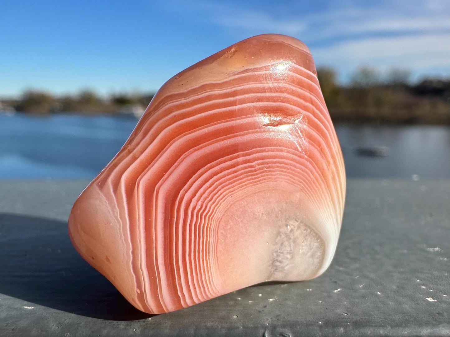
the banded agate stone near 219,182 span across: 5 cm
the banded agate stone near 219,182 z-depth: 8 cm
